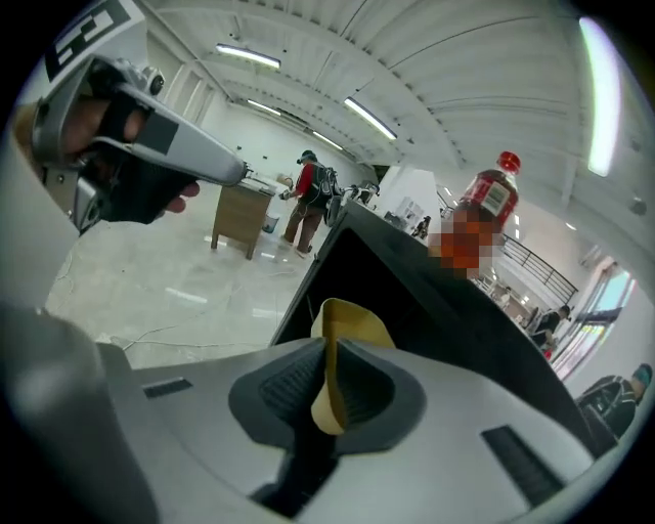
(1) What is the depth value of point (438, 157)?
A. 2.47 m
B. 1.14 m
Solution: A. 2.47 m
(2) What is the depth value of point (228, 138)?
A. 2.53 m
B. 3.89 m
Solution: B. 3.89 m
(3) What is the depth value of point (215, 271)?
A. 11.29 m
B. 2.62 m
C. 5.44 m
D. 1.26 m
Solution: D. 1.26 m
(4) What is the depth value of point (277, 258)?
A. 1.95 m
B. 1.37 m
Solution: A. 1.95 m
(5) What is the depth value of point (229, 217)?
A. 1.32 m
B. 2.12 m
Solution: A. 1.32 m
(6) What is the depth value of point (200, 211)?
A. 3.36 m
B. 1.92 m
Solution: B. 1.92 m
